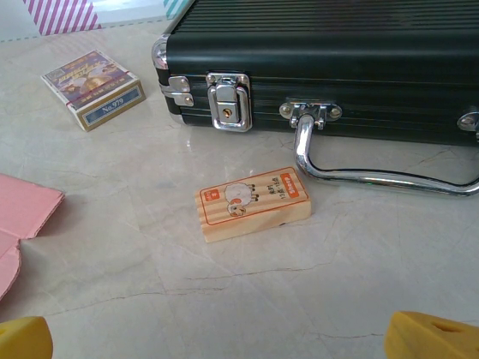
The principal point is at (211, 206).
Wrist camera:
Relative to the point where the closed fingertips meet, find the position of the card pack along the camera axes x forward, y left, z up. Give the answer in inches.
(7.3, 3.9, 5.3)

